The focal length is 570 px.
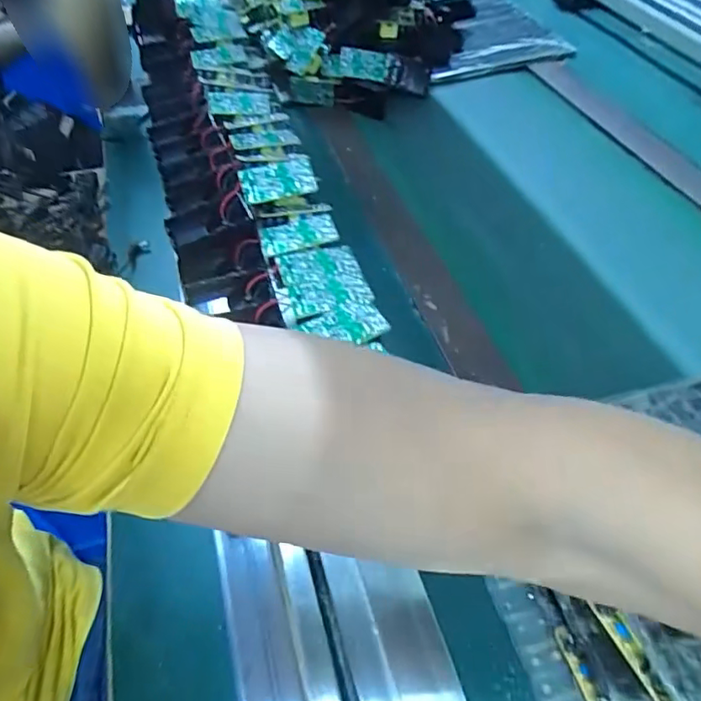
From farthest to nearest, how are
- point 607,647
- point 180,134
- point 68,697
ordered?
point 180,134 > point 68,697 > point 607,647

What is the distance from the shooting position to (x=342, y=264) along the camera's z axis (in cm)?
46.3

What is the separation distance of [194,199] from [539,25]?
740mm

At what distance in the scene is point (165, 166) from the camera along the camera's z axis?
576mm

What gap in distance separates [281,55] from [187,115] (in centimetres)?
28.3

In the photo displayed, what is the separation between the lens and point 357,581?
329 millimetres

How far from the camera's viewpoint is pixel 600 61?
0.85 metres

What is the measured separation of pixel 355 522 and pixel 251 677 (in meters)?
0.18

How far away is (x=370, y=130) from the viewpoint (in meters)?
0.80

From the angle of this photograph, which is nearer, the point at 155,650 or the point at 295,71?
the point at 155,650

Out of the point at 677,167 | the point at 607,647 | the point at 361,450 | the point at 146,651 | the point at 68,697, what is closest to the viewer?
the point at 361,450

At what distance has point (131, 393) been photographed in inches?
6.68

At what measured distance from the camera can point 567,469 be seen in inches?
7.49

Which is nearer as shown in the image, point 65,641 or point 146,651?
point 146,651

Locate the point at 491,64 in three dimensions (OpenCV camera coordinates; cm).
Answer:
(20.7, -42.1, 84.1)

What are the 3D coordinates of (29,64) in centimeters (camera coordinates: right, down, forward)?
(-53.7, -47.9, 95.7)

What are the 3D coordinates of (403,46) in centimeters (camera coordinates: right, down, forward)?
(7.5, -42.4, 79.8)

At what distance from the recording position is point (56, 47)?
0.85 m

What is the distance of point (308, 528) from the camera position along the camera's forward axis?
0.19 m

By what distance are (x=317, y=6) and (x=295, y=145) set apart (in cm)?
37.4

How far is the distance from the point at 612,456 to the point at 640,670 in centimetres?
17.9

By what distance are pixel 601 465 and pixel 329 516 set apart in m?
0.09

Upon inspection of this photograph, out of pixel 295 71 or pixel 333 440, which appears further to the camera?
pixel 295 71
